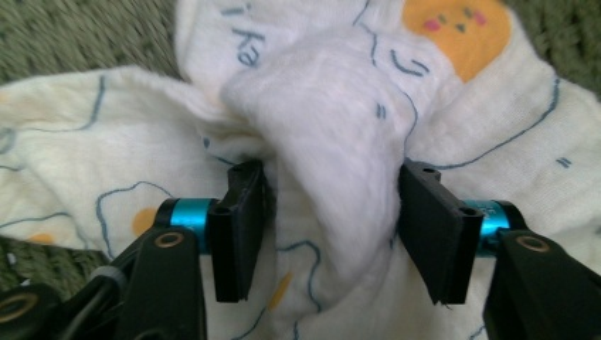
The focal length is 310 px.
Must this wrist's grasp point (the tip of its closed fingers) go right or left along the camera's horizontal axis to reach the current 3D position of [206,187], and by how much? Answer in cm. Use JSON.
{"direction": "left", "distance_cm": 4.7}

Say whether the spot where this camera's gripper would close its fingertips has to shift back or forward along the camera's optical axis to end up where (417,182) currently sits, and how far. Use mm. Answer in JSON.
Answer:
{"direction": "back", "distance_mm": 24}

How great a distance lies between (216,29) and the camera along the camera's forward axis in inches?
4.36

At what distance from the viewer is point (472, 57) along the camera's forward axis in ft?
0.366

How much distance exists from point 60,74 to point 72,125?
0.067ft

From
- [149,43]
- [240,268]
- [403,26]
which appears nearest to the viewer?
[240,268]

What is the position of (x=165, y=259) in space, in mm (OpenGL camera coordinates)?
(-27, -19, -62)

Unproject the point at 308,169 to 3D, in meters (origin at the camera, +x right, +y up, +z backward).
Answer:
(0.002, 0.000, -0.083)

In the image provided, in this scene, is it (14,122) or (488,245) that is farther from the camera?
(14,122)

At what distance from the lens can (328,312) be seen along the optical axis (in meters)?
0.095

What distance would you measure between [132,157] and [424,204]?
108 mm

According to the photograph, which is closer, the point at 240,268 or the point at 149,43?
the point at 240,268

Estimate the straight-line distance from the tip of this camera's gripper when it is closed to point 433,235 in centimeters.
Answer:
4.2

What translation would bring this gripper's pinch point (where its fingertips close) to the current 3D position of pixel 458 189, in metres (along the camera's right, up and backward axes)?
(0.049, -0.001, -0.002)

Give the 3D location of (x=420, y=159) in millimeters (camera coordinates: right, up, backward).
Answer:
(46, 4, -117)

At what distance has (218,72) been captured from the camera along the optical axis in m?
0.108

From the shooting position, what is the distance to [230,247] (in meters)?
0.075

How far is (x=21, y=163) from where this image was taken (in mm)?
114

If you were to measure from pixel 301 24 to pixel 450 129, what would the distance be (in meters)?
0.069

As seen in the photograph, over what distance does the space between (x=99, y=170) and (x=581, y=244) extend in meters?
0.186

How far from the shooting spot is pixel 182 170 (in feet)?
0.398

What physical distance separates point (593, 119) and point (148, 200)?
0.169m

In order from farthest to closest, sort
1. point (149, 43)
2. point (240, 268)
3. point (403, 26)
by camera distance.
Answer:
point (149, 43), point (403, 26), point (240, 268)

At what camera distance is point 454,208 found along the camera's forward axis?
0.073 metres

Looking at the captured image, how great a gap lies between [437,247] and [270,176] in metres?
0.057

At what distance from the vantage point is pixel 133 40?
0.137m
